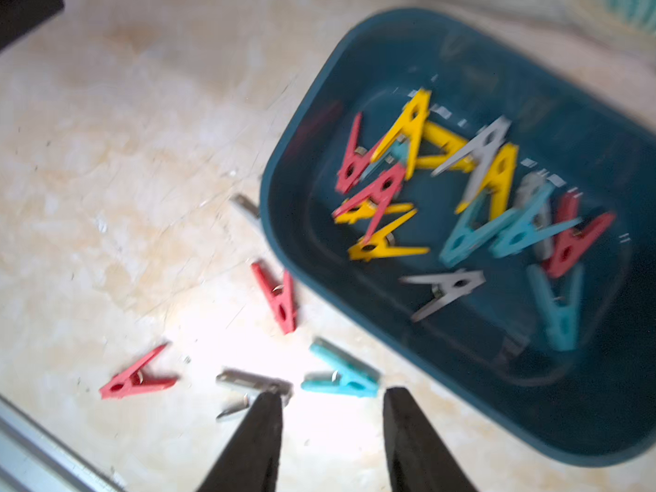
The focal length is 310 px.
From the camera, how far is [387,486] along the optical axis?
23.3 cm

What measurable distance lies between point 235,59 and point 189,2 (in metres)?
0.065

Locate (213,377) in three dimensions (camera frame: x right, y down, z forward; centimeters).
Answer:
(-9.0, 9.5, 24.8)

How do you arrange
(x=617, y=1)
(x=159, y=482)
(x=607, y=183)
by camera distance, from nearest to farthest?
(x=617, y=1)
(x=607, y=183)
(x=159, y=482)

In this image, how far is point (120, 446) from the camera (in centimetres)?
25.4

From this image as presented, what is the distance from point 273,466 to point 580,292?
0.769 feet

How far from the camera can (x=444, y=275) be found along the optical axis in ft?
0.723

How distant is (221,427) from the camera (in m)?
0.246

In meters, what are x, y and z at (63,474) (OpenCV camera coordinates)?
(-0.212, 0.170, 0.256)

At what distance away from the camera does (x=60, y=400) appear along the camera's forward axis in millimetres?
260

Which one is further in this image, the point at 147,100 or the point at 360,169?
the point at 147,100

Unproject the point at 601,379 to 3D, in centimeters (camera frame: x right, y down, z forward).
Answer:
(16.9, 7.7, 19.5)

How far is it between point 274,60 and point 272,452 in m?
0.257

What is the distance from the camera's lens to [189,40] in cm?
26.0

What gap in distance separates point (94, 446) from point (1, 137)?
25.9cm

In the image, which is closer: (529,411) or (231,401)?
(529,411)

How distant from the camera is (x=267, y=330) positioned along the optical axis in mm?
246

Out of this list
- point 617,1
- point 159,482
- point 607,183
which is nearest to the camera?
point 617,1

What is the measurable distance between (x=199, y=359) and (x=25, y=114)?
0.254 m

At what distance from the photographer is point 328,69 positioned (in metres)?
0.180

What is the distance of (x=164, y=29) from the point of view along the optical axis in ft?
0.863

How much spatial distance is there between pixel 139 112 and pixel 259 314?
0.189 metres

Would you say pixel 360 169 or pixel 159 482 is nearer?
pixel 360 169
